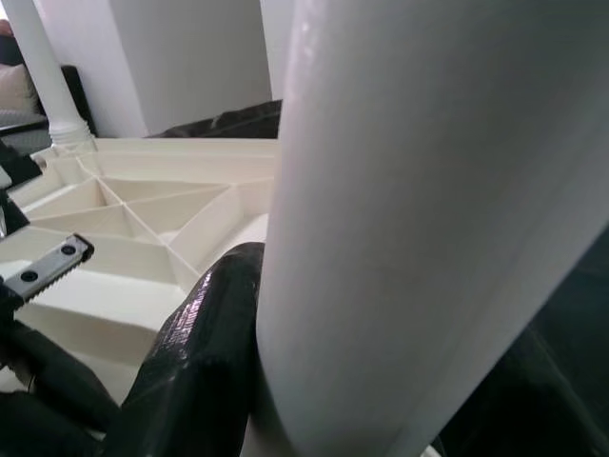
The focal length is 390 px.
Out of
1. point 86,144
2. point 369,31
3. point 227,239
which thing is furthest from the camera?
point 86,144

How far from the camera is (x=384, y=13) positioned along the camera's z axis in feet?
0.142

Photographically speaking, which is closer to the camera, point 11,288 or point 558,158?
point 558,158

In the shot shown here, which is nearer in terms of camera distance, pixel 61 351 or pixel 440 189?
pixel 440 189

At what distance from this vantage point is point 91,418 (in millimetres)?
149

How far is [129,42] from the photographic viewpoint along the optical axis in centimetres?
87.3

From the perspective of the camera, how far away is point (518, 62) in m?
0.042

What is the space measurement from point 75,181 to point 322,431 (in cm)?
52.1

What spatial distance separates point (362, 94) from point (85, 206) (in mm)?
415

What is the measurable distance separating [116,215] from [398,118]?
342 mm

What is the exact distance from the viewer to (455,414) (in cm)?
6.1

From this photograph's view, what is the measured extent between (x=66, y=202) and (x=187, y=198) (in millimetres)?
144

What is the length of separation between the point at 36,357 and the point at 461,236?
16.6 centimetres

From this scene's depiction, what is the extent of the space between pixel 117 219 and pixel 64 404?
219mm

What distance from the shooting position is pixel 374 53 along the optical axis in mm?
46

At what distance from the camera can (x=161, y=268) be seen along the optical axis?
0.267 meters

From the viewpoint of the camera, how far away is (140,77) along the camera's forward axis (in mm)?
911

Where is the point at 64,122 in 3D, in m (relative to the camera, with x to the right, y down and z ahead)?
(-0.299, -0.127, 0.479)

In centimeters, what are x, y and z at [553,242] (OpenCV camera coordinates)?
(3.5, 0.3, 5.4)

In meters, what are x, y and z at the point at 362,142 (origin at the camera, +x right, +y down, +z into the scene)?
(0.008, -0.011, 0.050)

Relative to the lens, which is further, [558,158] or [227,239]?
[227,239]

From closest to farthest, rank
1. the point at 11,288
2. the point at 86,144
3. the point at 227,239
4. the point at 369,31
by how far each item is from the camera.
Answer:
1. the point at 369,31
2. the point at 11,288
3. the point at 227,239
4. the point at 86,144

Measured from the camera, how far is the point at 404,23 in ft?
0.142
